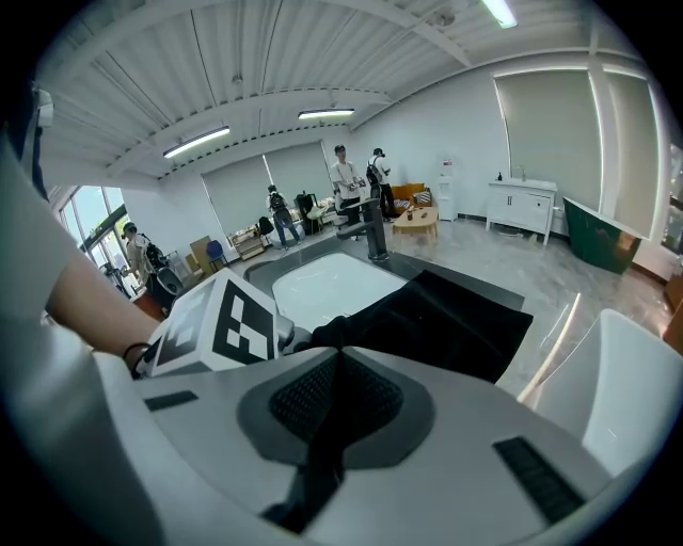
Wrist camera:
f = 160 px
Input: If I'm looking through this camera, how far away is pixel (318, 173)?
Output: Roughly 438.0 cm
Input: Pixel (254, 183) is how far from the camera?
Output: Roughly 378.6 cm
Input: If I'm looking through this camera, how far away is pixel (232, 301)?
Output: Roughly 9.9 cm
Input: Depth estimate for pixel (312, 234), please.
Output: Roughly 444.7 cm
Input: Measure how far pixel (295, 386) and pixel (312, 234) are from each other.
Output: Roughly 457.6 cm
